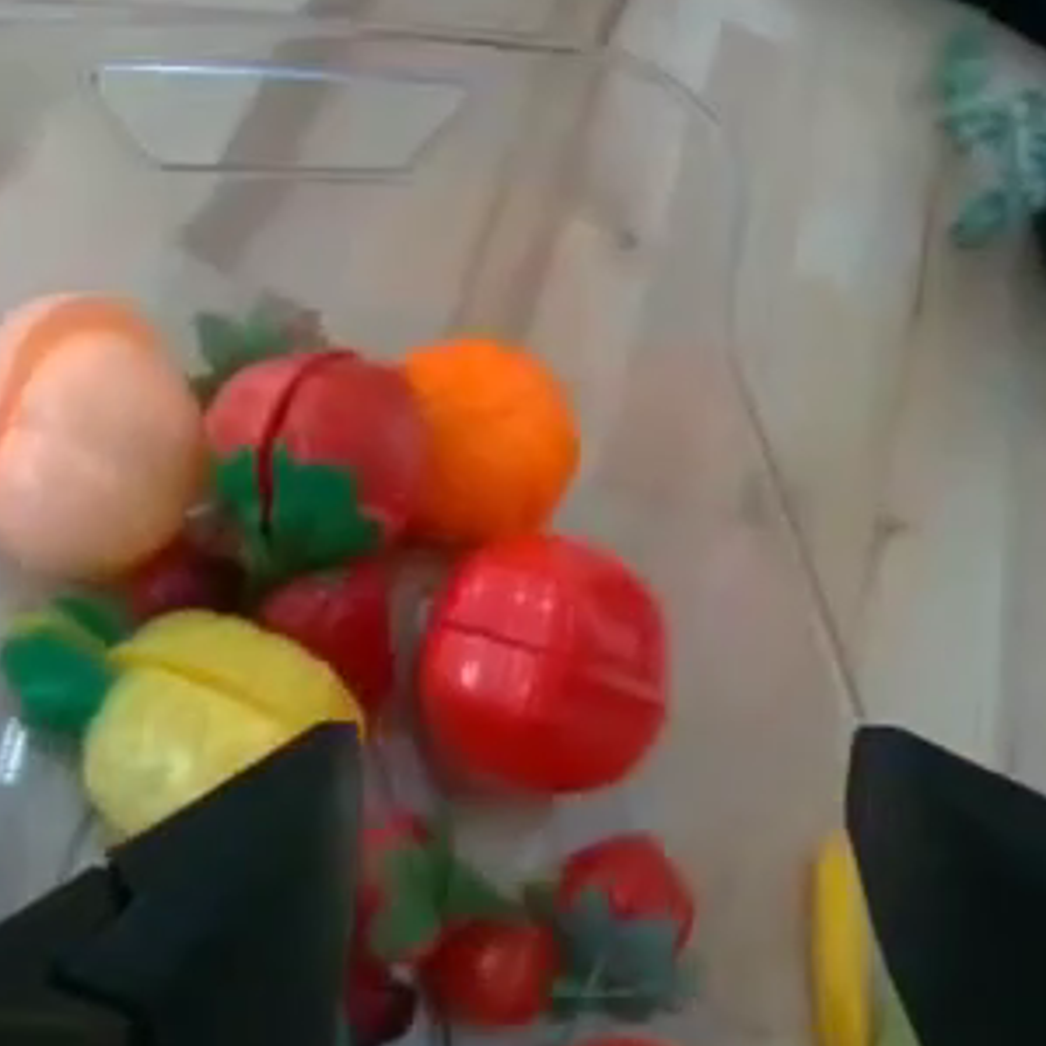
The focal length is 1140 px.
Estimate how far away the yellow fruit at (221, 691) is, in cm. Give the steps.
True size ≈ 4.6 cm
Opposite edges: (82, 755), (305, 654)
Size in pixels = √((305 - 82)² + (755 - 654)²) = 245 px
Distance from the camera = focal length × true size / size in pixels = 1140 × 4.6 / 245 = 21.4 cm
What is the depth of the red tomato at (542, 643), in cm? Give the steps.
True size ≈ 5.4 cm
Opposite edges: (542, 536), (542, 792)
Size in pixels = 792 - 536 = 256 px
Distance from the camera = focal length × true size / size in pixels = 1140 × 5.4 / 256 = 24.0 cm
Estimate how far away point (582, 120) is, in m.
0.371
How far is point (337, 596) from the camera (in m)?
0.241
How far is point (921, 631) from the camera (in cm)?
33.3
